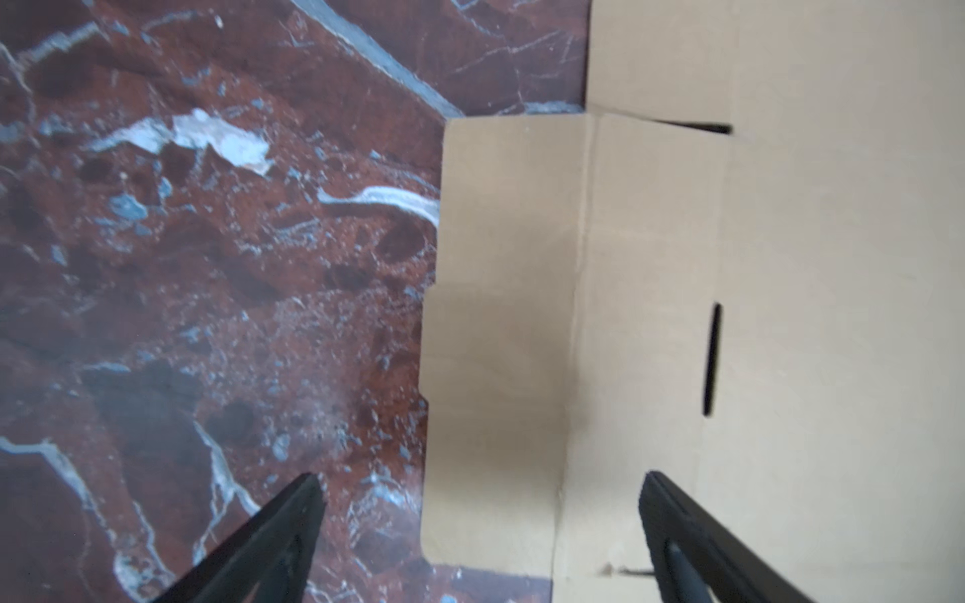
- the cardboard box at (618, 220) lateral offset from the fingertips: 5.1 centimetres to the right.
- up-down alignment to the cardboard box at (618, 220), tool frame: 5.5 centimetres up.
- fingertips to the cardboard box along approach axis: 6.2 centimetres.
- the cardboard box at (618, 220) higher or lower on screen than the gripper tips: Higher.
